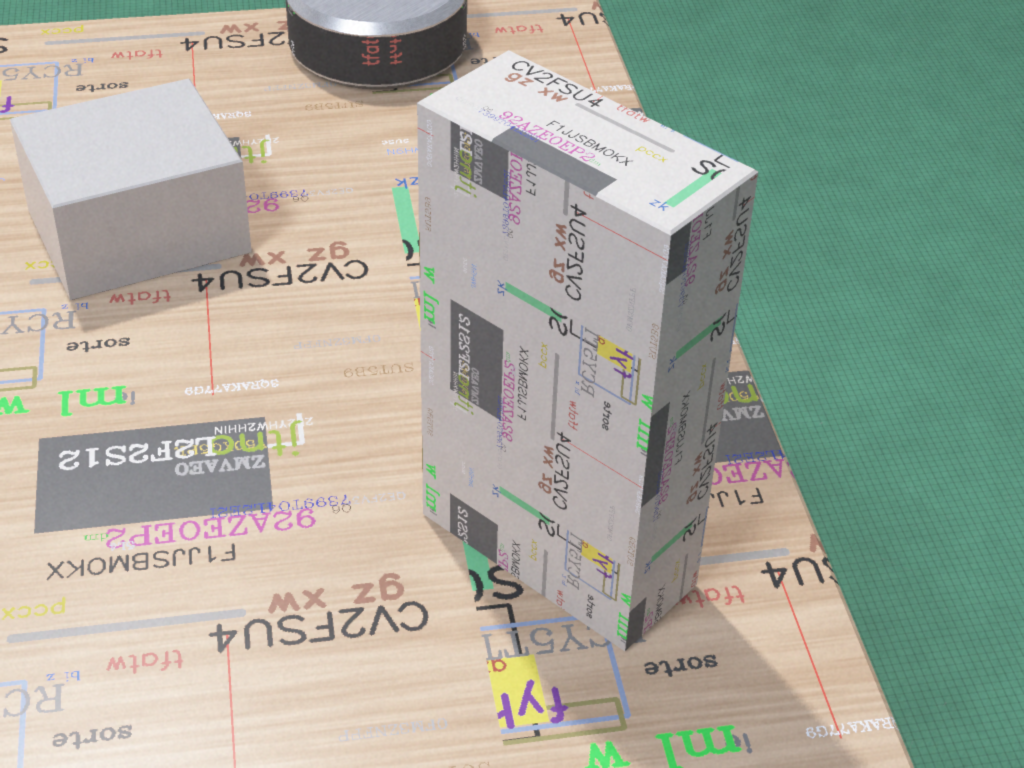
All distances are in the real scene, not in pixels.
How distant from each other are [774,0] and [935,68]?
0.938ft

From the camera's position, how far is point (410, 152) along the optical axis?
2.452 ft

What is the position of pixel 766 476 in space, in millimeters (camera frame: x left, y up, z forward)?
(-91, -33, 603)

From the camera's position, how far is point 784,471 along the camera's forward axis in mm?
605

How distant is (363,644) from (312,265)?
0.198m

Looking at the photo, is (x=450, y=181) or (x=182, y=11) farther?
(x=182, y=11)

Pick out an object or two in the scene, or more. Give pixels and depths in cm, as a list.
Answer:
- box (574,336): 47.8 cm

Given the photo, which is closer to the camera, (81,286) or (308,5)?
(81,286)

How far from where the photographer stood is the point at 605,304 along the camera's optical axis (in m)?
0.461

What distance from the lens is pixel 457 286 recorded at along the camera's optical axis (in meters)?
0.504

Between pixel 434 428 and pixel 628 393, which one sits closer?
pixel 628 393

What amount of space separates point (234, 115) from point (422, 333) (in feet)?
0.910

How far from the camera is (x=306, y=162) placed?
2.427ft

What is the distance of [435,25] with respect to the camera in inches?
30.33

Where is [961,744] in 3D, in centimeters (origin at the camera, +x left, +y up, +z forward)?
(-42.2, -33.8, 158.9)

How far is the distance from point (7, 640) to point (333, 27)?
33.9cm

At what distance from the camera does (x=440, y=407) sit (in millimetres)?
543

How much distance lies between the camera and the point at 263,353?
64.5cm
